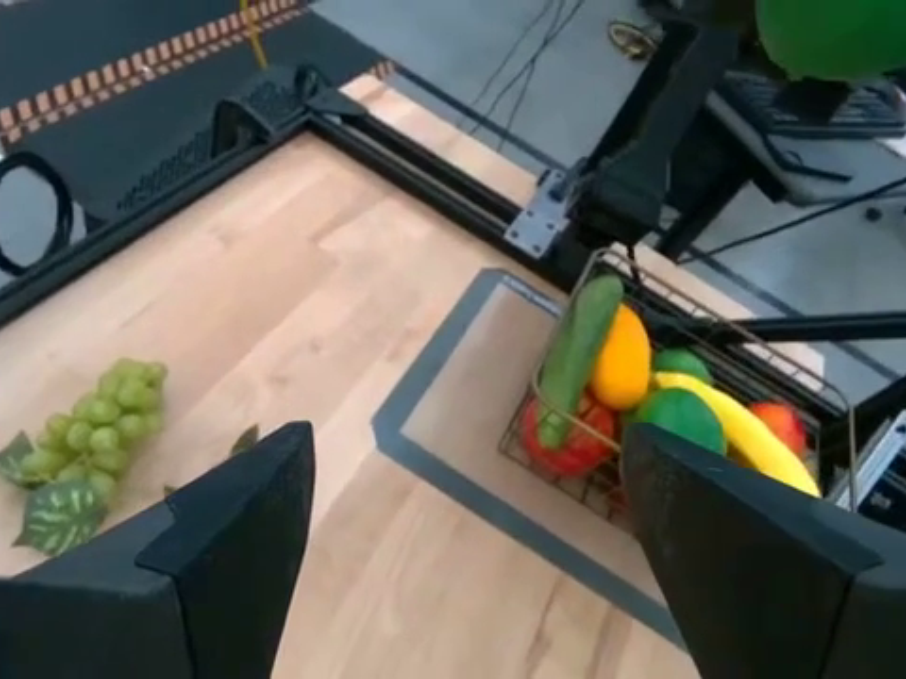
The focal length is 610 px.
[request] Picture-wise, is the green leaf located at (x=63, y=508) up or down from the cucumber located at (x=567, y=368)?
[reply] down
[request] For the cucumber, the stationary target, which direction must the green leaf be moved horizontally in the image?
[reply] right
